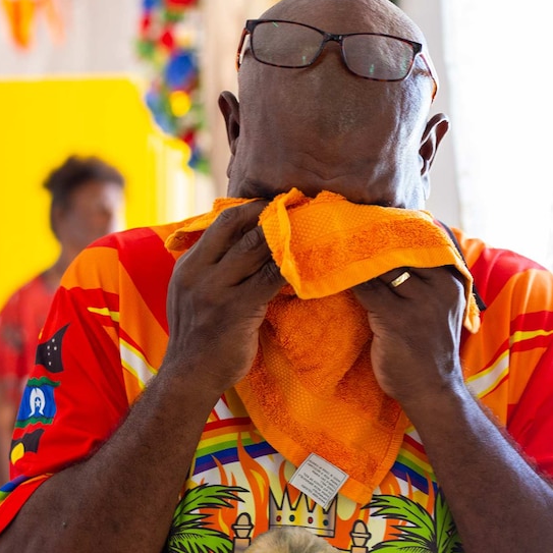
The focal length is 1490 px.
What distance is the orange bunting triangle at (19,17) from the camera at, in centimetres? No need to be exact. 405 cm
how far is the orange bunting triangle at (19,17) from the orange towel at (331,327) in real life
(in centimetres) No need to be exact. 289 cm
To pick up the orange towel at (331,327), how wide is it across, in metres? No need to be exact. 0.29 m
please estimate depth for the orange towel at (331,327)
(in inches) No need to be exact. 53 in
